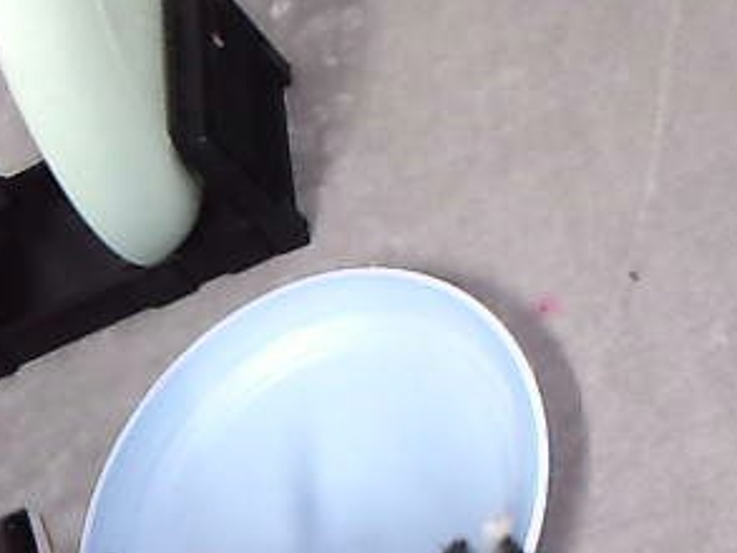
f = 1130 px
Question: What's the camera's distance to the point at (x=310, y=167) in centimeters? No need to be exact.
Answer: 55 centimeters

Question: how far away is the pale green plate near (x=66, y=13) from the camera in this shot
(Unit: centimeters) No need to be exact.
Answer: 41 centimeters

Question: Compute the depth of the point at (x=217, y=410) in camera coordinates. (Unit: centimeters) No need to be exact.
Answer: 49 centimeters

